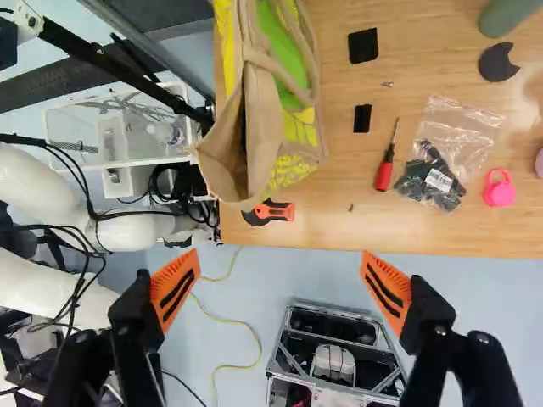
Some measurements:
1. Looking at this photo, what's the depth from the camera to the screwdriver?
About 44.9 centimeters.
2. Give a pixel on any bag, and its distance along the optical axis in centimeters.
(262, 110), 24.8 centimeters
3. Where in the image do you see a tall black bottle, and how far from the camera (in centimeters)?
No tall black bottle in view.
